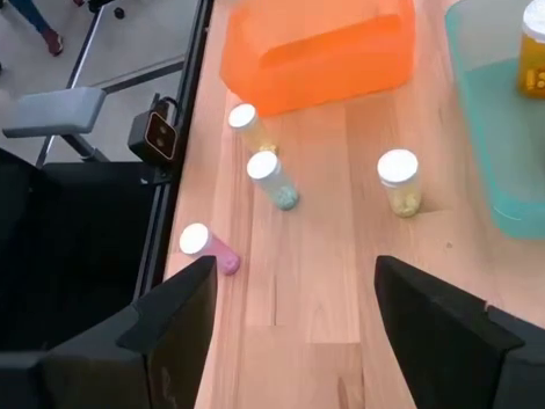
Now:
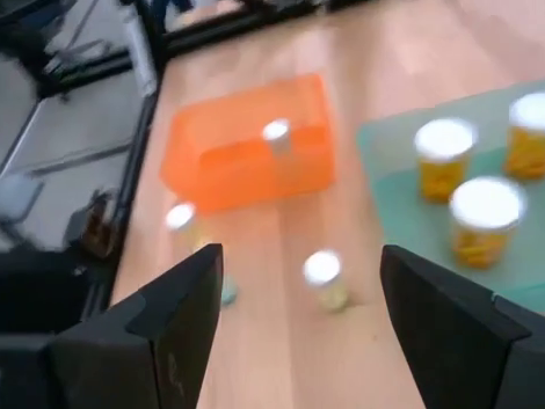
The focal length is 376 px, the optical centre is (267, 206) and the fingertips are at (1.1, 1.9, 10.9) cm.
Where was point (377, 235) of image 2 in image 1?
[461, 135]
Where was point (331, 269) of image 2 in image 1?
[405, 170]
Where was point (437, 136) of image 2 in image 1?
out of view
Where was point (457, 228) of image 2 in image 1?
out of view
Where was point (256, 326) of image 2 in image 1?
[320, 231]
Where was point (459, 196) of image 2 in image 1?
out of view
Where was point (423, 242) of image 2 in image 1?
[517, 145]
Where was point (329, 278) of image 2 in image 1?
[402, 180]
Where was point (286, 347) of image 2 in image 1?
[352, 252]
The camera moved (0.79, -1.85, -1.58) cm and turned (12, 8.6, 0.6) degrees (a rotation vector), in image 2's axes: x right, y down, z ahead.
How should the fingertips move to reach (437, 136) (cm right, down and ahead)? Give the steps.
Match in image 1: out of view, so can't triangulate
Estimated depth ≈ 31.9 cm
Right of the camera ≈ 14.6 cm
Down from the camera ≈ -6.0 cm
Offset = (right, down, depth) − fingertips = (14.6, -6.0, 31.9) − (1.1, 1.9, 10.9) = (13.5, -7.9, 21.0) cm
Between the fingers? no
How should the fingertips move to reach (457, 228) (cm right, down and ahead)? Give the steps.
Match in image 1: out of view, so can't triangulate
Estimated depth ≈ 28.0 cm
Right of the camera ≈ 14.3 cm
Down from the camera ≈ 1.7 cm
Offset = (right, down, depth) − fingertips = (14.3, 1.7, 28.0) − (1.1, 1.9, 10.9) = (13.2, -0.2, 17.1) cm
Between the fingers? no
